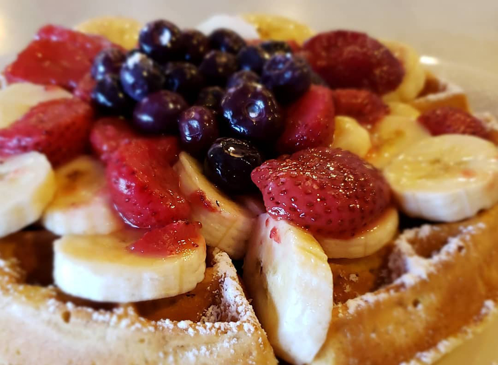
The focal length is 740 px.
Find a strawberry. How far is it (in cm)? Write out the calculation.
Position in the image: (323, 190)
Edge pixels: (252, 178), (389, 201)
Size in pixels = √((389 - 252)² + (201 - 178)²) = 139 px
Real size ≈ 3.1 cm
Distance from the camera = focal length × real size / size in pixels = 740 × 3.1 / 139 = 16.5 cm
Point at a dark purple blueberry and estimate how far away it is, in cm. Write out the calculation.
Position in the image: (252, 112)
Edge pixels: (227, 91), (279, 135)
Size in pixels = √((279 - 227)² + (135 - 91)²) = 68 px
Real size ≈ 1.6 cm
Distance from the camera = focal length × real size / size in pixels = 740 × 1.6 / 68 = 17.4 cm
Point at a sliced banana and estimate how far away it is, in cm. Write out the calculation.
Position in the image: (124, 269)
Edge pixels: (54, 265), (203, 273)
Size in pixels = √((203 - 54)² + (273 - 265)²) = 149 px
Real size ≈ 3.2 cm
Distance from the camera = focal length × real size / size in pixels = 740 × 3.2 / 149 = 15.9 cm
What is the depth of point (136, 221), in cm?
16.8
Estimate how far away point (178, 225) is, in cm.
16.4
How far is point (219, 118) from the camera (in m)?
0.182
